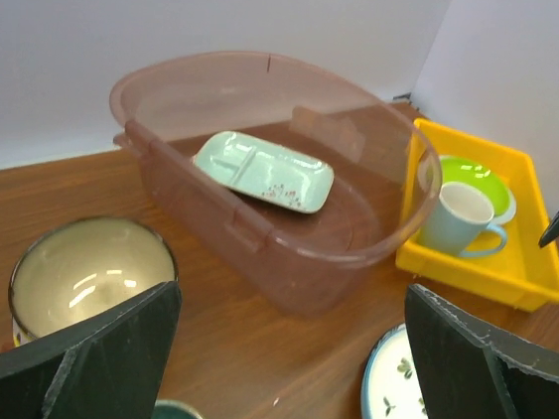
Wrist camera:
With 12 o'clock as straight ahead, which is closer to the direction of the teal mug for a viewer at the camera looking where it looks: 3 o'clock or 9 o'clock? 3 o'clock
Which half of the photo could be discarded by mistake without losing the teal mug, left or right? left
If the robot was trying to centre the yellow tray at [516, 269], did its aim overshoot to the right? no
